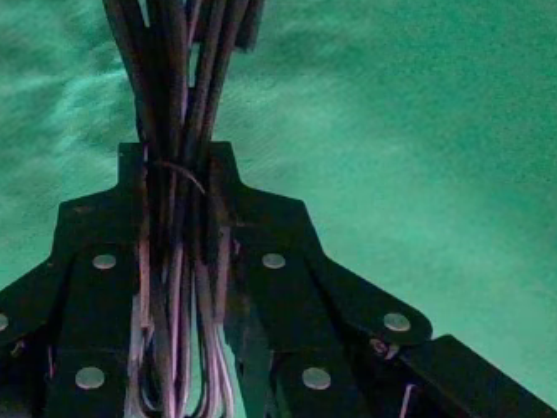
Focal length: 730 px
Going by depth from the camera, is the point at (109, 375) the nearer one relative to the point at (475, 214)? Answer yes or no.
Yes
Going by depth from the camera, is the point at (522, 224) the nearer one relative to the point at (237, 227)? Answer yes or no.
No
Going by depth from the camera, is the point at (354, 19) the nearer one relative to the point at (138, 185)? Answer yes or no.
No
